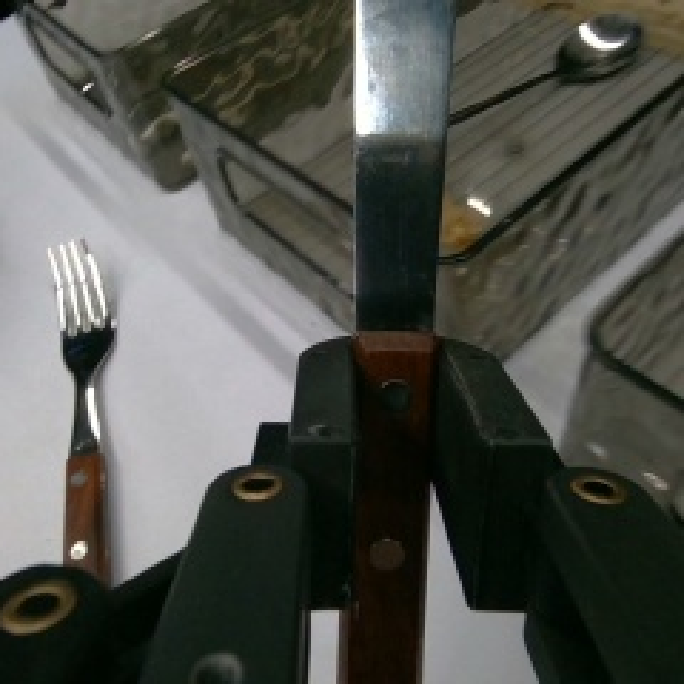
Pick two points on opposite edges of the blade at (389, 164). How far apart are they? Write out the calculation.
Physical size ≈ 1.2 cm
Edge pixels: (358, 163), (444, 167)
Size in the image = √((444 − 358)² + (167 − 163)²) = 86 px
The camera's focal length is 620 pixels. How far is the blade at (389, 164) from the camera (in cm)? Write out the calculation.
Distance = focal length × physical size / size in the image = 620 × 1.2 / 86 = 8.7 cm
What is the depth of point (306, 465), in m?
0.071
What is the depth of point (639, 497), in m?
0.066
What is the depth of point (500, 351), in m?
0.219
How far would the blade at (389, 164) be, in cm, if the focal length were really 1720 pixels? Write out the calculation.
Distance = focal length × physical size / size in the image = 1720 × 1.2 / 86 = 24.0 cm
